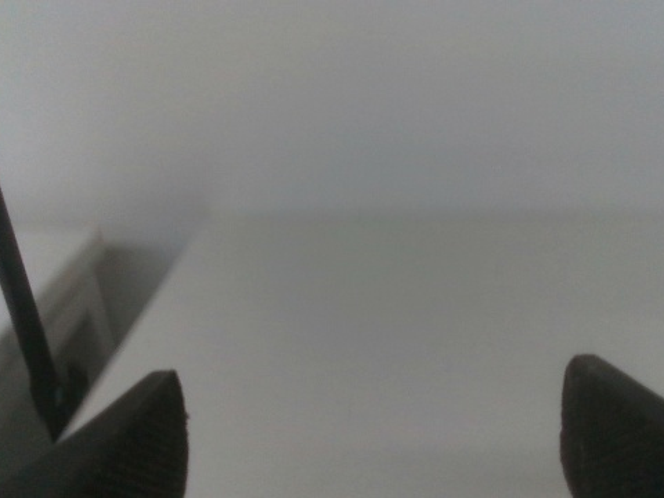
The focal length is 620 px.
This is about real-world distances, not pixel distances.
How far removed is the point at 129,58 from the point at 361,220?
0.892ft

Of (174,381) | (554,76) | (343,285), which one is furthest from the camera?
(554,76)

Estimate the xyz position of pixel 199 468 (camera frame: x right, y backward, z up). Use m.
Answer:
(-0.074, -0.355, -0.123)

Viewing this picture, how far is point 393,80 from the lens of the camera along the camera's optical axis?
58.8cm

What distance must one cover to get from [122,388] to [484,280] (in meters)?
0.291

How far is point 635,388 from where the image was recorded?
97 mm

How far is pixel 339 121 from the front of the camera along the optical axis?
0.613m

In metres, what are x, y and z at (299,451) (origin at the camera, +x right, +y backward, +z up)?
(-0.018, -0.360, -0.116)

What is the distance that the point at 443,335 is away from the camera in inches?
17.89

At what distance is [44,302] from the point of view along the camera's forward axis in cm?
56.2

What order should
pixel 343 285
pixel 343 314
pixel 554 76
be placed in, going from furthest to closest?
pixel 554 76 → pixel 343 285 → pixel 343 314

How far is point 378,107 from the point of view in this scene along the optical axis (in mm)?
602

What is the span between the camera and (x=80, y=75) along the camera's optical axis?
2.053 feet

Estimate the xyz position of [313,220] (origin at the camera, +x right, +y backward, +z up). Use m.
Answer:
(-0.019, -0.651, 0.029)

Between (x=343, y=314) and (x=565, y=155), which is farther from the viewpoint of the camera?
(x=565, y=155)

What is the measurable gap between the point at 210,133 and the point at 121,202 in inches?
5.29

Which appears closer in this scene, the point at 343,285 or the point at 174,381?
the point at 174,381

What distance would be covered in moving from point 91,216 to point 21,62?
0.168 meters

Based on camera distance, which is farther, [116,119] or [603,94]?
[116,119]

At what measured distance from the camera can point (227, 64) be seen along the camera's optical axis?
0.602 metres

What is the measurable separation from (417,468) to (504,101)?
1.221 ft

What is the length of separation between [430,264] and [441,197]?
0.113 metres

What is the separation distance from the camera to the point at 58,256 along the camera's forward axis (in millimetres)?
617
